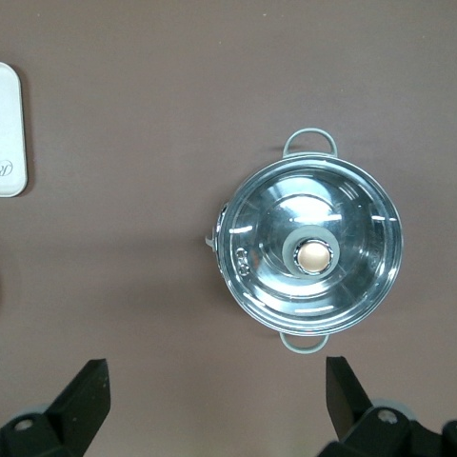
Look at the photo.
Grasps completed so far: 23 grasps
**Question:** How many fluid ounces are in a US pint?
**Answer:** 16 US fluid ounces

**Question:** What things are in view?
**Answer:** A lidded pot, part of a white rounded object, and two black gripper fingers on a brownish surface.

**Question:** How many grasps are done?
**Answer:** 23 grasps

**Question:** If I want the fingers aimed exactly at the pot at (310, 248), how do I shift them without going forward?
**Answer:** right: 94 millimetres, up: 6 millimetres

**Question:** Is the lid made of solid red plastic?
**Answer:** No, it's clear and see-through.

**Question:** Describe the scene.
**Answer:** A round pot with a clear lid and two pale loop handles sits on a plain brownish surface. Part of a white object with rounded corners shows at the left edge, and two black gripper fingers reach in from the bottom.

